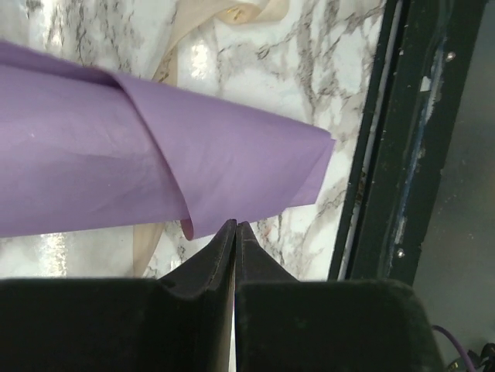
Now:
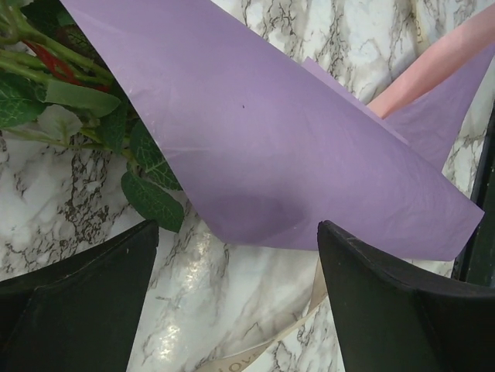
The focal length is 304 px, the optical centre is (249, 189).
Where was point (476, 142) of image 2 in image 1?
[368, 20]
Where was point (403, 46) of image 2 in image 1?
out of view
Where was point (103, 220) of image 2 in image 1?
out of view
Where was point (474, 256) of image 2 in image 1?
[379, 167]
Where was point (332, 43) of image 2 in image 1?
out of view
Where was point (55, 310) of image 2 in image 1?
on the gripper
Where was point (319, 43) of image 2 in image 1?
out of view
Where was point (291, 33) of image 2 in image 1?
out of view
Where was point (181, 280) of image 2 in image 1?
out of view
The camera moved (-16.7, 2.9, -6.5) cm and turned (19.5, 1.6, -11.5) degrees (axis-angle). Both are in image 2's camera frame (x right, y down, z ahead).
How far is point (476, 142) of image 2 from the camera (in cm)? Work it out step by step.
In image 1: (368, 20)
Lens distortion: small
Without the rotation = (368, 20) rotated by (-19.5, -1.6, 11.5) degrees = (365, 160)
Parallax in x = 365 - 476 = -111 px
Pixels from centre = 365 - 249 = 116 px
Depth = (focal length * move right - pixels from centre * move ahead) / parallax = (304 * (-16.7) - 116 * (-6.5)) / (-111) = (-5076.8 - (-754)) / (-111) = -4322.8 / (-111) = 38.9 cm
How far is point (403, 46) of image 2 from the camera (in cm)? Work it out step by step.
In image 1: out of view, so can't triangulate
Depth by eye: about 31.4 cm
